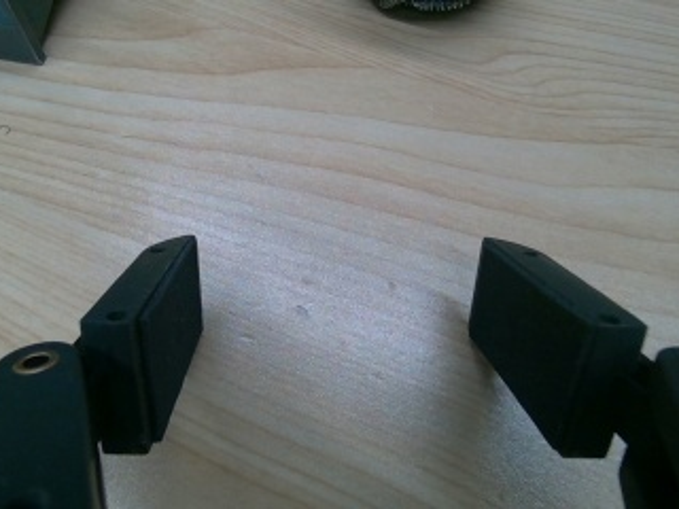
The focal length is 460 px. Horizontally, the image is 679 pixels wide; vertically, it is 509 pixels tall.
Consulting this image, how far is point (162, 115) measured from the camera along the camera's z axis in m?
0.134

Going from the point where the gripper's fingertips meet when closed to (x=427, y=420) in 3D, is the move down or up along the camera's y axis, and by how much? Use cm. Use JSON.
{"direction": "down", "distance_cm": 2.7}

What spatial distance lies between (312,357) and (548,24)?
0.476ft

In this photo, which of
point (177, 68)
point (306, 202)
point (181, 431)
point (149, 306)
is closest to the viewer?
point (149, 306)

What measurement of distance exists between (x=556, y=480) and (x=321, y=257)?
2.69 inches

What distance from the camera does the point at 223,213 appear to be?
119mm

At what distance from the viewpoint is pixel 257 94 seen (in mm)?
141

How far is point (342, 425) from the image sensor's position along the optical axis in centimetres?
9.7

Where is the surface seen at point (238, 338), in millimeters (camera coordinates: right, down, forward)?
(-23, 19, 104)

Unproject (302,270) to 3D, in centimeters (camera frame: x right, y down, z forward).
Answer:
(-0.9, 0.4, 11.3)

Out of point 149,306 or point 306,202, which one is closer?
point 149,306

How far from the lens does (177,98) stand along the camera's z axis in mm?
138

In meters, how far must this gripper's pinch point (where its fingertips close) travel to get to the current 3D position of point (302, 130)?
0.051

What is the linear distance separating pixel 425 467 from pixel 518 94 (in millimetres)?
115

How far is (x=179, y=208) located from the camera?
0.119 metres

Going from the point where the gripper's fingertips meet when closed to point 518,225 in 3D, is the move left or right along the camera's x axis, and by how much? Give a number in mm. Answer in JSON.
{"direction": "right", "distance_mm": 48}

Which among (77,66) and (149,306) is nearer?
(149,306)

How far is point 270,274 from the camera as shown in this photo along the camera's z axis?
0.112m

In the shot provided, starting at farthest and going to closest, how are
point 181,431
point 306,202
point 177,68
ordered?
1. point 177,68
2. point 306,202
3. point 181,431

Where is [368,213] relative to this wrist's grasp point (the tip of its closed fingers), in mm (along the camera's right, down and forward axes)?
(9, -19, 10)

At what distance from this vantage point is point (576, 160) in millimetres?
138

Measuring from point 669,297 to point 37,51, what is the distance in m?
0.192

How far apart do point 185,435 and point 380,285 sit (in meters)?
0.055

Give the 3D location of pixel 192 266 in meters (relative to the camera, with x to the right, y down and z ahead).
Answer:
(-0.029, 0.002, 0.088)

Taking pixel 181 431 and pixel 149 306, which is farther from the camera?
pixel 181 431

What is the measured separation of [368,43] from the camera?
0.511 ft

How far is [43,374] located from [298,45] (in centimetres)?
13.2
